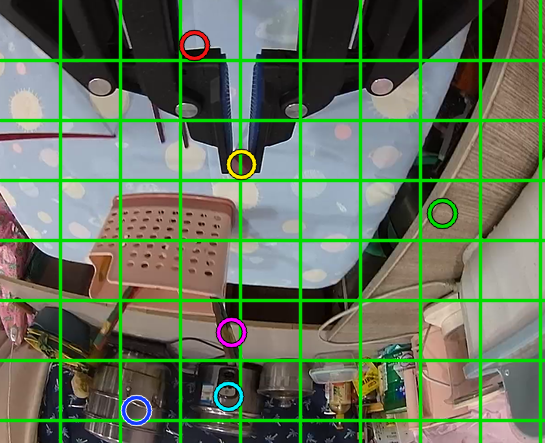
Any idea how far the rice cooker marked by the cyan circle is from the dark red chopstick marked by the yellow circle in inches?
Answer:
34.2
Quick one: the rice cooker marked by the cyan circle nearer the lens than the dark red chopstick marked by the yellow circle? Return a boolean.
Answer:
false
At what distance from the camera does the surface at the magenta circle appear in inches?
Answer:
10.1
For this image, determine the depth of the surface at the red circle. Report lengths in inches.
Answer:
8.9
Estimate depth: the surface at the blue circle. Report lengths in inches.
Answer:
24.1
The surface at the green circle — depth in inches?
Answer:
11.8
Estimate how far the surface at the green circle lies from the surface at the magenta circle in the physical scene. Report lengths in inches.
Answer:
11.1
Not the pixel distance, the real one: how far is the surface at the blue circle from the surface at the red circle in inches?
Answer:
34.7
